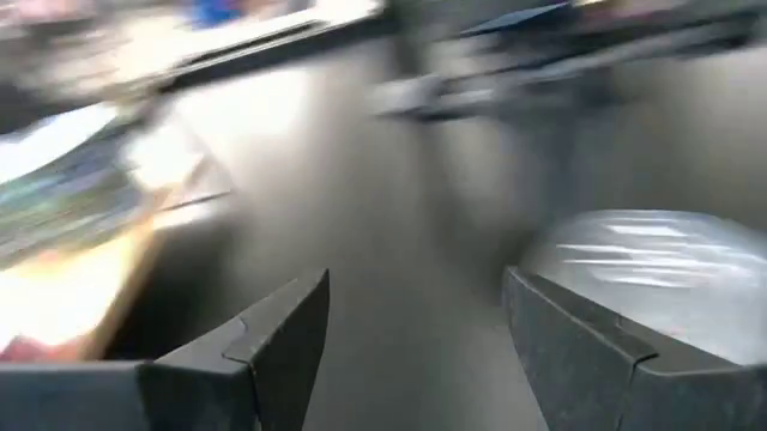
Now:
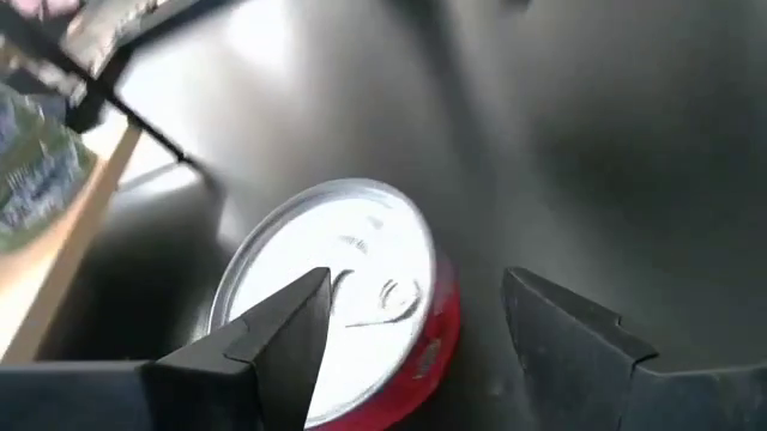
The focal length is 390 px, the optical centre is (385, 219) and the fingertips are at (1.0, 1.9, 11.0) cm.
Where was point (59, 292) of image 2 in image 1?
[124, 304]
